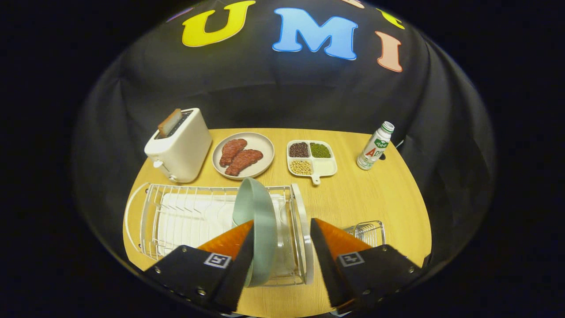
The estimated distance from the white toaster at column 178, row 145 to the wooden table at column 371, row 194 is 557 mm.
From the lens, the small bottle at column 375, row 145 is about 362 mm away.
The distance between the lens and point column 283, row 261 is 243 mm.
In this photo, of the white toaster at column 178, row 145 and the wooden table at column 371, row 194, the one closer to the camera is the white toaster.
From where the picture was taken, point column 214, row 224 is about 282 mm away.
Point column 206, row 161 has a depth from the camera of 425 mm.
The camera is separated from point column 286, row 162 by 440 mm.
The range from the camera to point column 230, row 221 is 292 mm.
